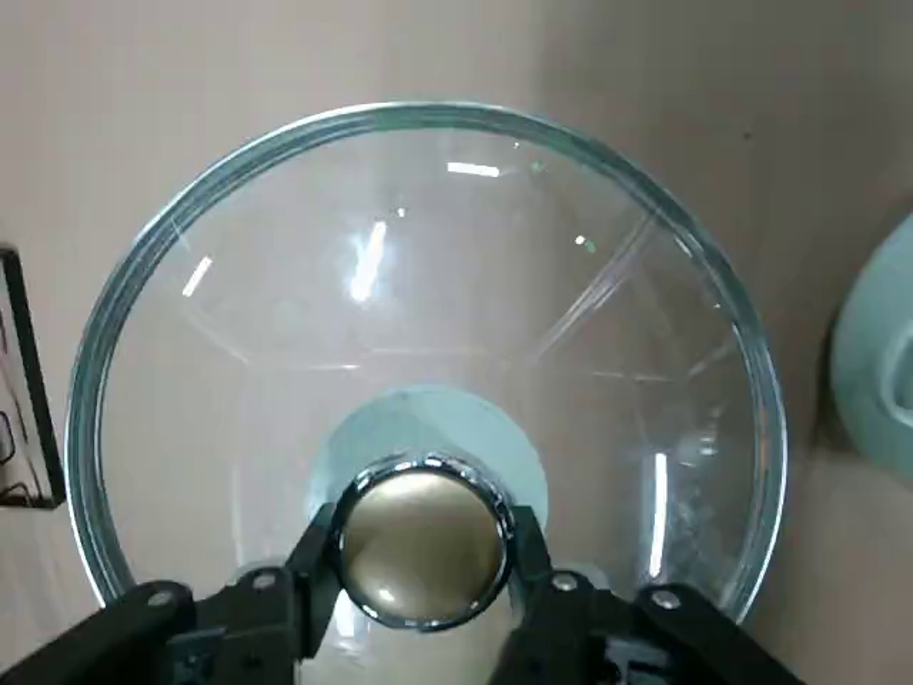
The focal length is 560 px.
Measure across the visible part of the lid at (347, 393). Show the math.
Physical span ≈ 23.4 cm
Opposite edges: (72, 393), (778, 393)
Span in the image = 778 − 72 = 706 px
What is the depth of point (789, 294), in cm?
40.0
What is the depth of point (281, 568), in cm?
11.2
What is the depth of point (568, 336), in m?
0.38
